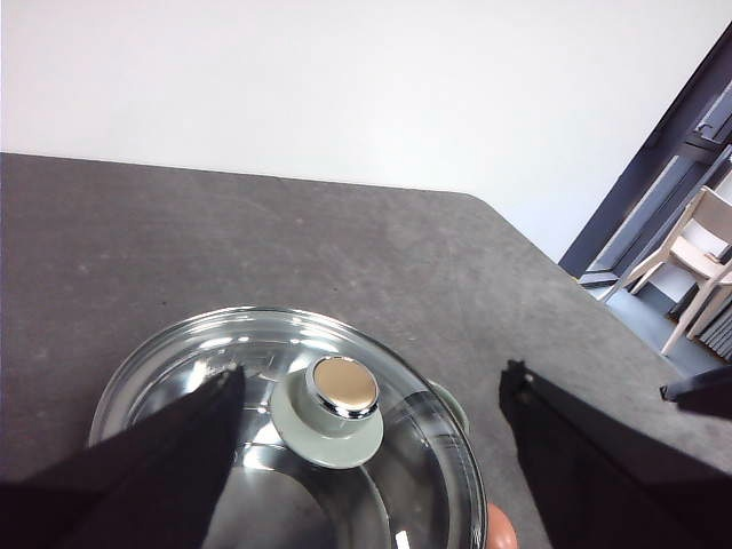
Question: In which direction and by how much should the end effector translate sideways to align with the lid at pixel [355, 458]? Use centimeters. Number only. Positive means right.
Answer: -1.1

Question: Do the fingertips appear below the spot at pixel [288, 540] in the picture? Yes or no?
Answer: no

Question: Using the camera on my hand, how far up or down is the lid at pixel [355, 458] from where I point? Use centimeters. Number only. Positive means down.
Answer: 12.0

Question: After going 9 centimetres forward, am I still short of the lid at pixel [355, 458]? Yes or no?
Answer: yes

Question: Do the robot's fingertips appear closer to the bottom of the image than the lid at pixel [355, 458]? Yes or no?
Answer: no

